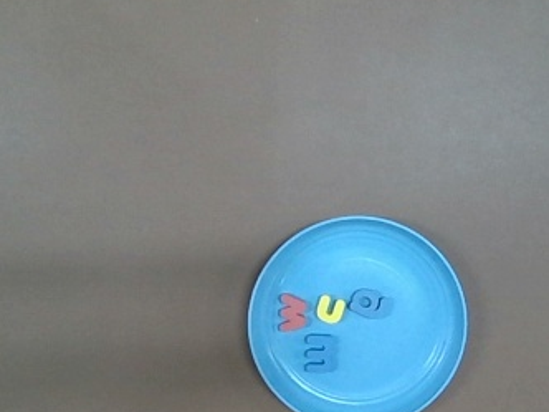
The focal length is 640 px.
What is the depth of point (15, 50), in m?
0.571
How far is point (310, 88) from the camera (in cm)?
57.2
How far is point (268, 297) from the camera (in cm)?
58.6
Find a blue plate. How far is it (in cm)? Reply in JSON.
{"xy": [358, 306], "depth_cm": 59.2}
